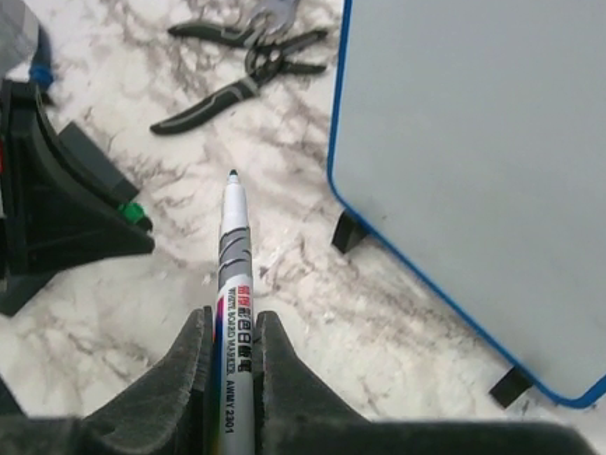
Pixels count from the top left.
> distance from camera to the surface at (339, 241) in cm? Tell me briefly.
The surface at (339, 241) lies at roughly 38.1 cm from the camera.
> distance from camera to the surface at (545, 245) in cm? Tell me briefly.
The surface at (545, 245) lies at roughly 26.0 cm from the camera.
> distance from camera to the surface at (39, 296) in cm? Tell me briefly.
The surface at (39, 296) lies at roughly 45.4 cm from the camera.
